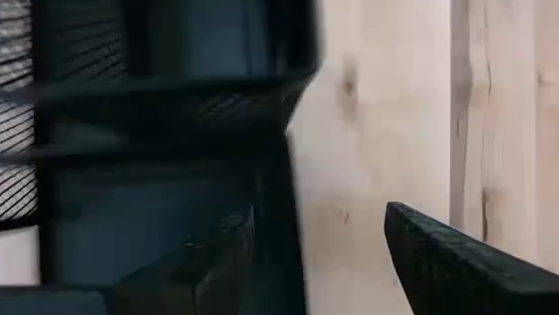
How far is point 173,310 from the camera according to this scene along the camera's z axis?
0.05 m

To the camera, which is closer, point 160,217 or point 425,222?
point 425,222

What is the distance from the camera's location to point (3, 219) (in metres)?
0.13

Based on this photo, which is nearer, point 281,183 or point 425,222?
point 425,222

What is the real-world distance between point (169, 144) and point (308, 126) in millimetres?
62

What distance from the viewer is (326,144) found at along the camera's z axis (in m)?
0.15

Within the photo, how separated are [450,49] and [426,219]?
10.4 cm

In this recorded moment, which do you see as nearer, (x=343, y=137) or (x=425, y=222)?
(x=425, y=222)

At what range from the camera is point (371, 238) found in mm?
145

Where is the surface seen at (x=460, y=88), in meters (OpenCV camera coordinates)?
(0.088, -0.033, 0.152)

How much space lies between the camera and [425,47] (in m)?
0.15

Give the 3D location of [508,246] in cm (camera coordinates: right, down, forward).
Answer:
(10.8, 4.2, 14.7)

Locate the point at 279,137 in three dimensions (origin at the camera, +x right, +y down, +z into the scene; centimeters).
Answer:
(0.0, -0.9, 14.8)

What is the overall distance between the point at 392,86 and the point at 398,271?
9.0 centimetres

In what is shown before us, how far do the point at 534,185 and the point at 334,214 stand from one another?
0.325 ft

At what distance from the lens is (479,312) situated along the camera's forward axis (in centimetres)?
6.1

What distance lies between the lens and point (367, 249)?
144mm

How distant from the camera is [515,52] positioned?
0.15 metres

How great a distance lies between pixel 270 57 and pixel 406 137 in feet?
0.24

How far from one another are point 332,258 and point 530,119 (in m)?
0.12

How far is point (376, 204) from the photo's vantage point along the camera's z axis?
146 millimetres
